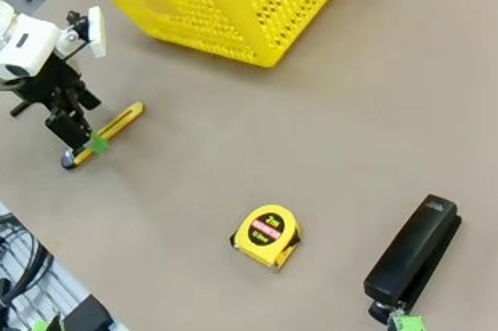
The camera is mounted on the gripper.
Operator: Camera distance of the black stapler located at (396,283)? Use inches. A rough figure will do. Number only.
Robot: 18
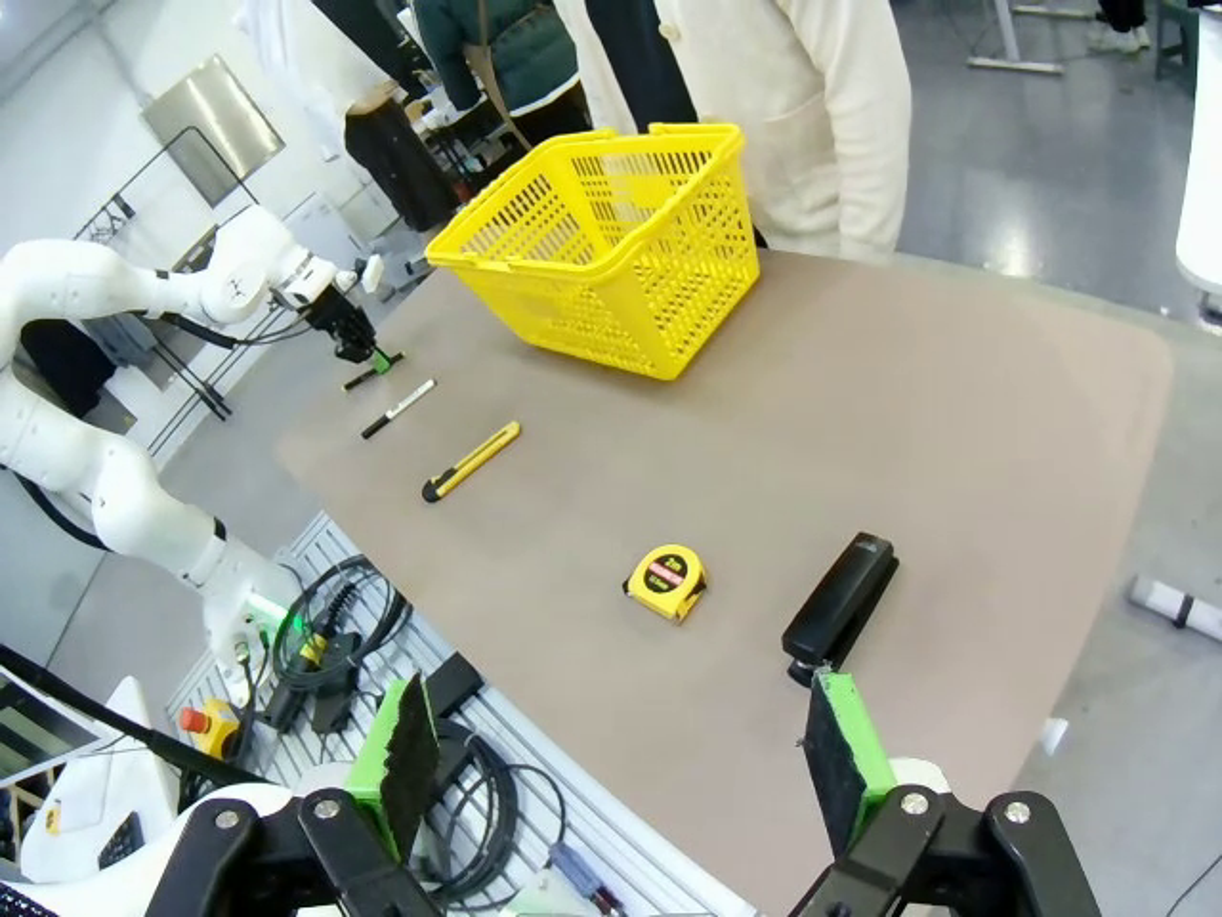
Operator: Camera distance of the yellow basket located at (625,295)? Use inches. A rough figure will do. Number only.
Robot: 25
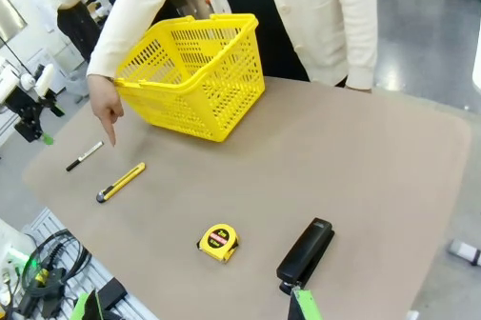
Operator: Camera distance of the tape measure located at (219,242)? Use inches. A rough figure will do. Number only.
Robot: 22
